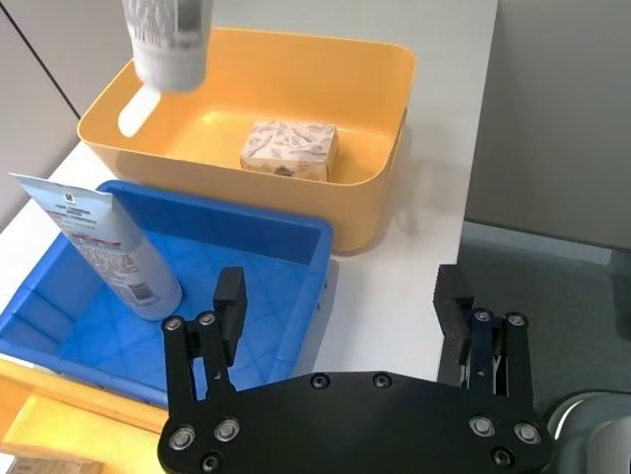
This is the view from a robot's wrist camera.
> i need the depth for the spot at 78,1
0.503 m.
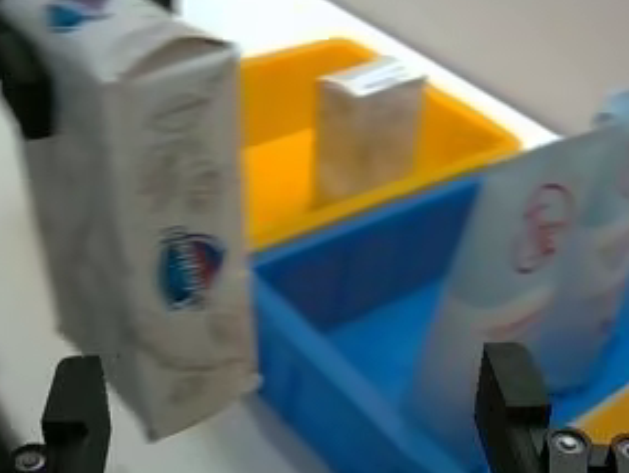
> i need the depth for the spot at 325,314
0.479 m.
